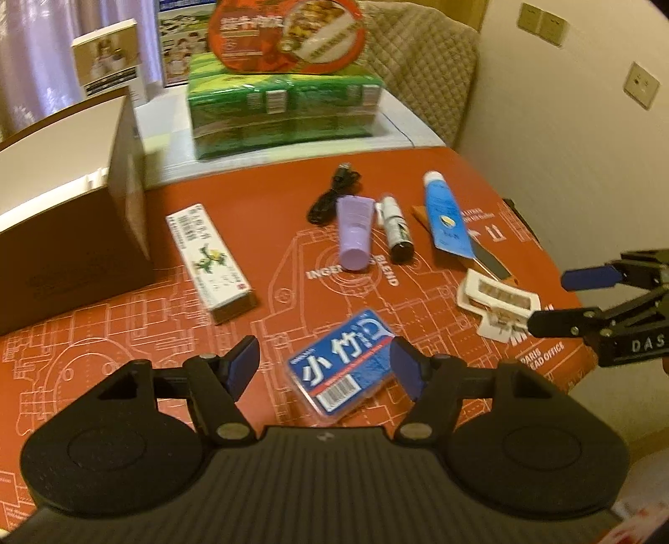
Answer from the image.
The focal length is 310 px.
Grasp planning: width of the blue floss box at [341, 363] in centimetres? Round it.
Answer:
5 cm.
Can you tell how far the red mat at [126, 335] is from the camera in centimetres? Round it.
Answer:
23 cm.
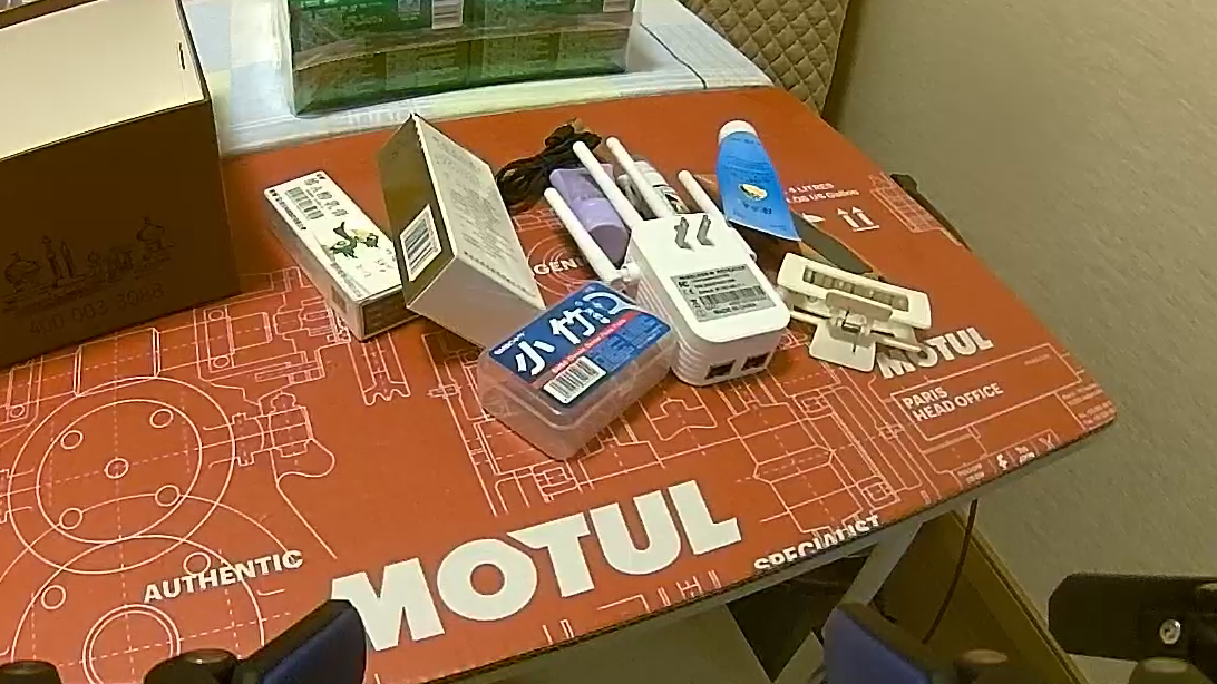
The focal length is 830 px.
Grasp planning: width of the slim white box at [332, 255] in centimetres? Round it.
Answer:
4 cm.
Can you tell how far the green pack at [451, 15] is from the camera in centimetres? Round it.
Answer:
54 cm.
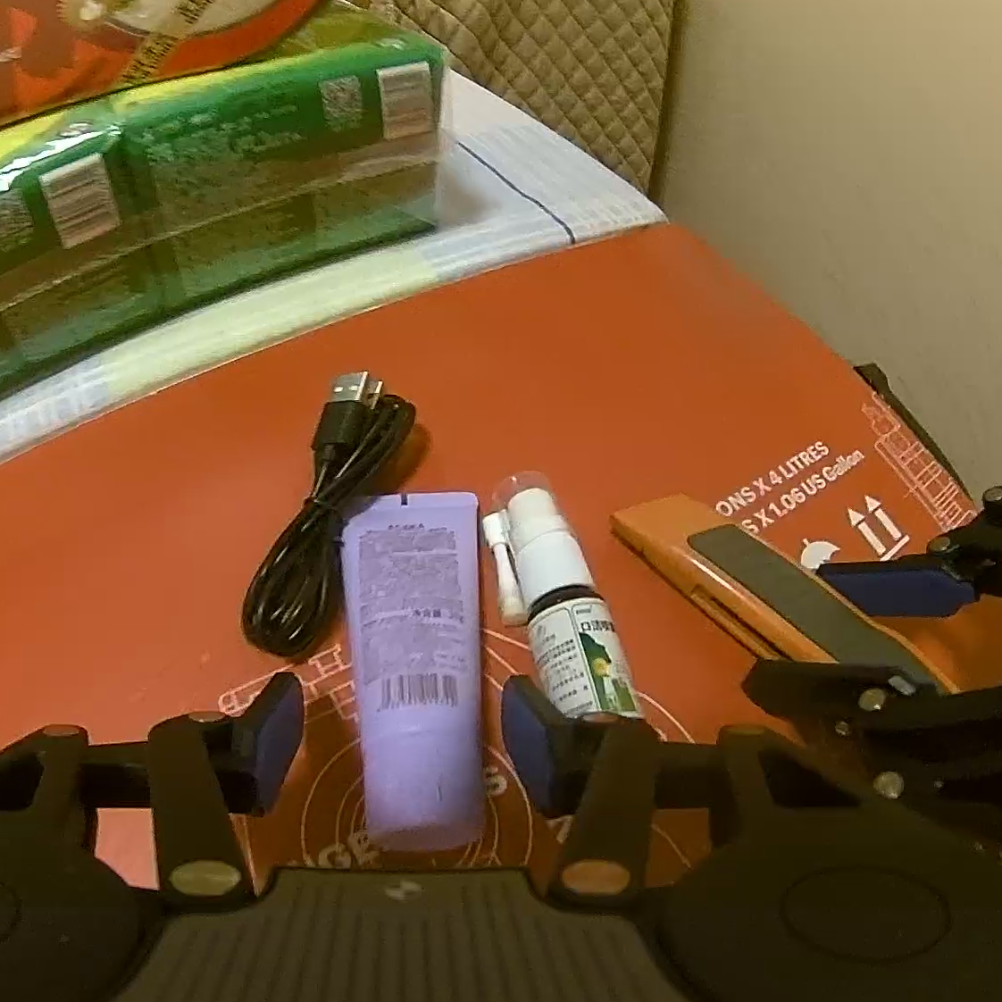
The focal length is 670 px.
Grasp planning: width of the lavender tube at [420, 664] in centimetres? Round it.
Answer:
3 cm.
Can you tell how far the small spray bottle at [568, 622] is from the camera in centimetres? Round it.
Answer:
17 cm.
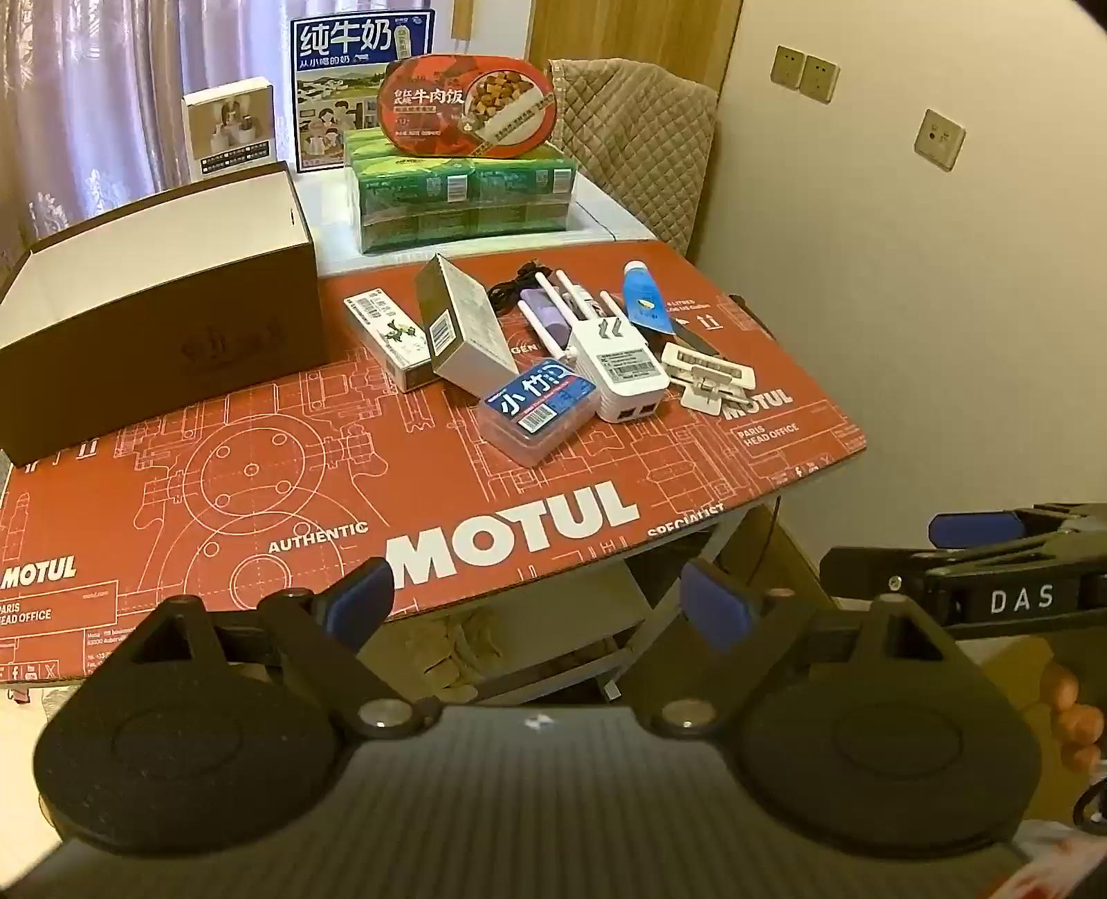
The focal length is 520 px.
Grasp planning: width of the slim printed box at [383, 340] in centimetres? Round it.
Answer:
5 cm.
Can you tell how far the milk carton box at [358, 84] is from the camera in centimetres? Round it.
Answer:
65 cm.
